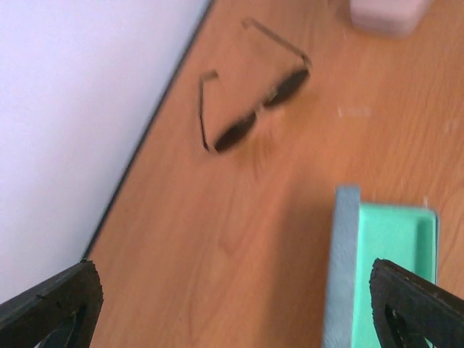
To center on the pink case at x=396, y=17, the arm must translate right.
Right now, the teal case at x=400, y=235 is 21.5 centimetres from the gripper tips.
The distance from the camera to the pink case at x=396, y=17 is 28.2 centimetres.
Seen from the wrist camera, the pink case at x=396, y=17 sits off the gripper axis vertically, at 9.7 centimetres up.
